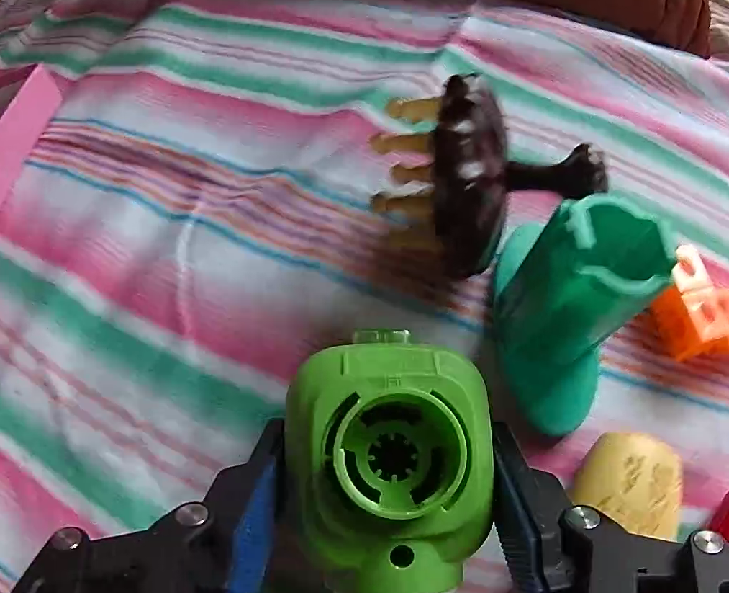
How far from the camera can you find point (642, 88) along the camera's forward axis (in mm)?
200

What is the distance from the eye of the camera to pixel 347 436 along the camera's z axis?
9.0cm

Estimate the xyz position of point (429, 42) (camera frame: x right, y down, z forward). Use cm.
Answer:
(3.2, -13.4, 20.4)

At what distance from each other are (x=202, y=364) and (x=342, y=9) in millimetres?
214

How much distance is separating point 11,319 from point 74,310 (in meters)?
0.031

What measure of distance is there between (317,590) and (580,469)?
0.083 meters

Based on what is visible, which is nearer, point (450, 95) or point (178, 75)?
point (450, 95)

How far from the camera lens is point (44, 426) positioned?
0.119 meters

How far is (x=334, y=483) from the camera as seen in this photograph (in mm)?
87

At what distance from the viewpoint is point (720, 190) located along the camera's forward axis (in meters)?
0.173

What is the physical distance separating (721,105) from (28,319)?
0.391 m

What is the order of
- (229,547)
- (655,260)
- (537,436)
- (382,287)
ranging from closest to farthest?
1. (229,547)
2. (655,260)
3. (537,436)
4. (382,287)

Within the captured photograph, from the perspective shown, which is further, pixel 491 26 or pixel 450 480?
pixel 491 26

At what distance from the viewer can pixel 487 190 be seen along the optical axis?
11.0cm

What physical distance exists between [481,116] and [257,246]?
86mm

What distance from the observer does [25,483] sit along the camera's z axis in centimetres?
10.9

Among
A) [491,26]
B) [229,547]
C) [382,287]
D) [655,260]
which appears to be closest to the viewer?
[229,547]

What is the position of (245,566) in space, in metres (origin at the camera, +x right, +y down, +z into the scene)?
(-0.024, 0.052, 0.072)

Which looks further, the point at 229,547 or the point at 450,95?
the point at 450,95

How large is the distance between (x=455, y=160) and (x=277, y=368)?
0.262 feet

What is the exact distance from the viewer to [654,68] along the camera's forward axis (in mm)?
204

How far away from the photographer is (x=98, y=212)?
0.154 m

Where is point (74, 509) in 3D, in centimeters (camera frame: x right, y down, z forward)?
(-9.5, 6.7, 10.9)
